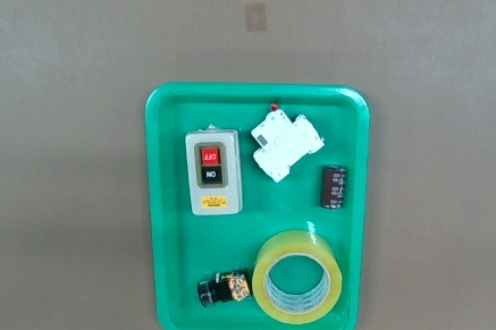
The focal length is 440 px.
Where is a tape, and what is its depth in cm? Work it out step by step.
Position in the image: (304, 307)
Opposite edges: (296, 230), (296, 323)
Size in pixels = 323 - 230 = 93 px
Real size ≈ 11.7 cm
Distance from the camera = focal length * real size / size in pixels = 440 * 11.7 / 93 = 55.4 cm
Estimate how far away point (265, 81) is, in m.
0.53
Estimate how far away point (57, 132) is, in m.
0.55
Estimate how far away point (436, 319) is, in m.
0.61
